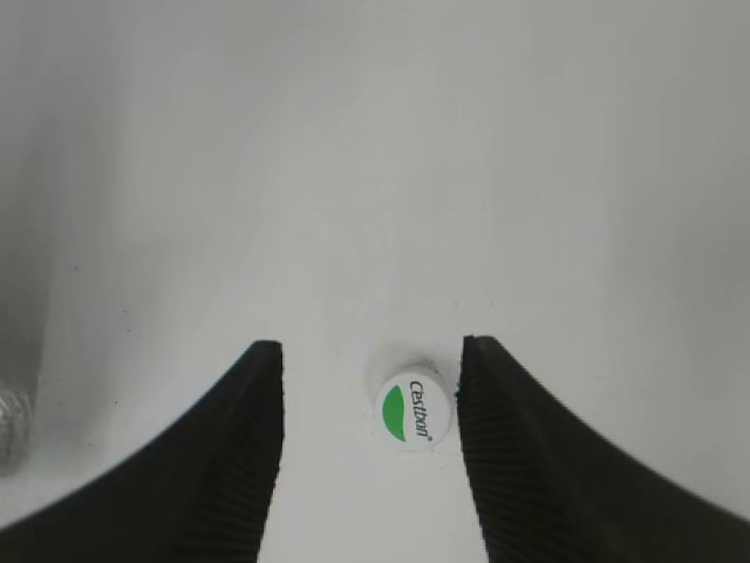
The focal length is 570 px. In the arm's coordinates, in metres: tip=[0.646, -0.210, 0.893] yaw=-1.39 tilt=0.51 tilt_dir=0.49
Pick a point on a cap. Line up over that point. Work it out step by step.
Cap: pixel (413, 411)
Where the gripper would land: (413, 338)
Gap right in the image ≈ 0.000 m
Gap up in the image ≈ -0.027 m
Image right, in the arm's axes = (cos(yaw), sin(yaw)) = (cos(-1.39), sin(-1.39)) = (0.180, -0.984)
Image up, in the arm's axes = (-sin(yaw), cos(yaw)) = (0.984, 0.180)
Move = gap right · image right + gap up · image up = 0.000 · (0.180, -0.984) + (-0.027) · (0.984, 0.180) = (-0.027, -0.005) m
Target = tip + move = (0.646, -0.210) + (-0.027, -0.005) = (0.619, -0.215) m
Length of the move = √((-0.027)² + (-0.005)²) = 0.027 m
Already lined up (within 0.02 m)? 0.027 ≥ 0.02, so no
